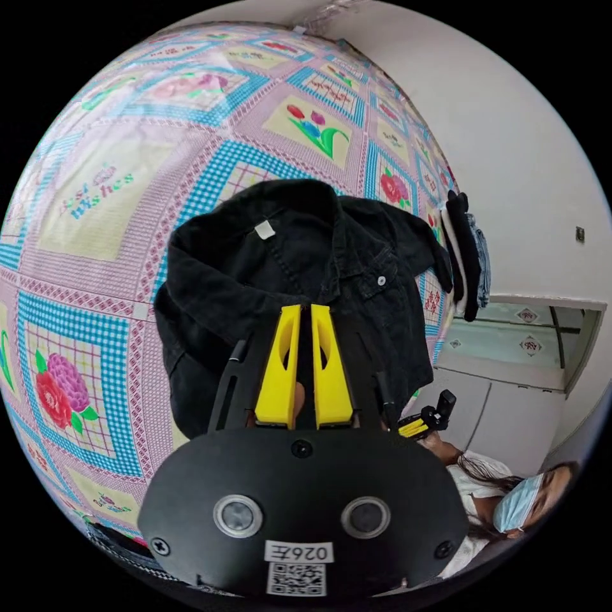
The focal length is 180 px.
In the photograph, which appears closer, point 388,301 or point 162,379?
point 162,379

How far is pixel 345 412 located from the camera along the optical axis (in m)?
0.063

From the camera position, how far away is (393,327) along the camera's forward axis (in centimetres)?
33.1

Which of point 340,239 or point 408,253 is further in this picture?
point 408,253

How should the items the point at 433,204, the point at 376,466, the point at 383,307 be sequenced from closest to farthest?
the point at 376,466 < the point at 383,307 < the point at 433,204

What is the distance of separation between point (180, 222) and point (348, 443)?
23.0cm

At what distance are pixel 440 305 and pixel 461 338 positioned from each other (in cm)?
220.6

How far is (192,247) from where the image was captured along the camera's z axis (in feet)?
0.458

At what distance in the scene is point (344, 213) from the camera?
0.244 m

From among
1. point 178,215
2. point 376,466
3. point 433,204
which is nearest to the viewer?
point 376,466

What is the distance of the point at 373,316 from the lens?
299 mm

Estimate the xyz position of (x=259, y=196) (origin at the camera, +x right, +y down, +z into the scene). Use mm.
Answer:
(-60, -137, 183)

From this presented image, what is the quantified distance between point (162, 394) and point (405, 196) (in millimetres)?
636

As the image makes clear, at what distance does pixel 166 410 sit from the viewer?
0.149 m

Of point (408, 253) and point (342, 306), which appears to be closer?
point (342, 306)

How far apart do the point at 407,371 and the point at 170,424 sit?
1.585ft

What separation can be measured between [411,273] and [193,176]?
0.420 m

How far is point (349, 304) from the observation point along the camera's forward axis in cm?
26.5

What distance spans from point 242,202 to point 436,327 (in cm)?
64.7

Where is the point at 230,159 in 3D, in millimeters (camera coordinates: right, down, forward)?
(-102, -198, 169)

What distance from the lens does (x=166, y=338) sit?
0.131 metres

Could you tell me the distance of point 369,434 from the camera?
0.162ft

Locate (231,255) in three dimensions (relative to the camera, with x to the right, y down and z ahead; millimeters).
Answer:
(-85, -62, 182)
